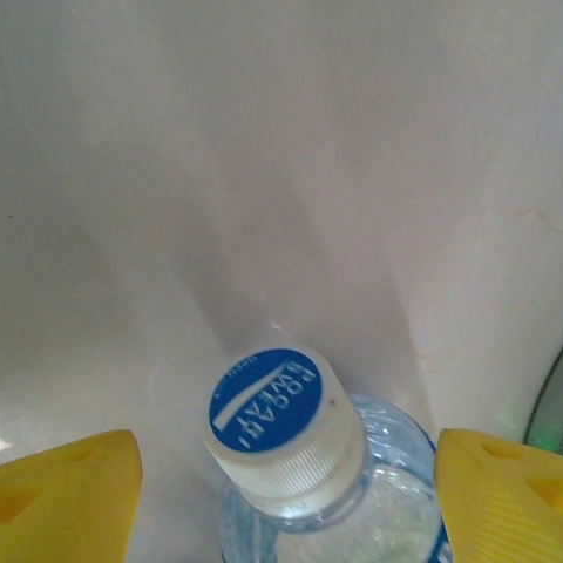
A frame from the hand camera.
How far to the left or right of where the gripper is pointing is the bottle?
right 8 mm
Along the viewing direction, how far away is the bottle?
89 mm
